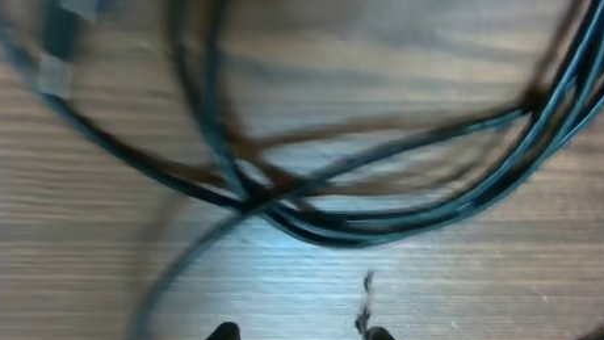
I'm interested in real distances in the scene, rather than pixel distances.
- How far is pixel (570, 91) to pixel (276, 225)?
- About 4.6 inches.
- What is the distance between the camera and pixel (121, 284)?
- About 7.4 inches.
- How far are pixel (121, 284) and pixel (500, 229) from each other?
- About 6.5 inches.
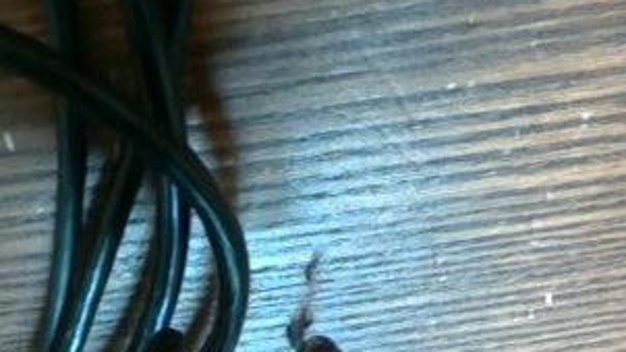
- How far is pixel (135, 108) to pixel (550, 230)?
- About 2.9 inches.
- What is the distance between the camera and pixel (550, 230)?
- About 4.8 inches.
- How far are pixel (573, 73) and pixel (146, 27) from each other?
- About 2.6 inches.
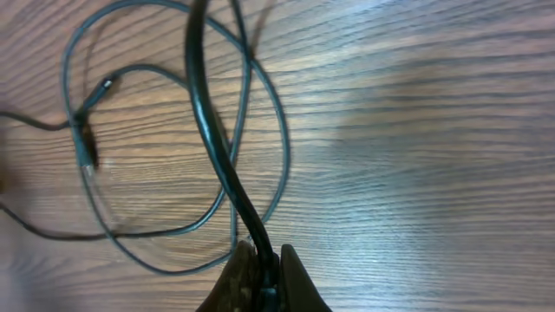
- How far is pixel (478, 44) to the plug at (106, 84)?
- About 9.5 inches.
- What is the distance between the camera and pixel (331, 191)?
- About 7.3 inches.
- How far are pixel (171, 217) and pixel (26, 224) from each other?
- About 9.1 inches.
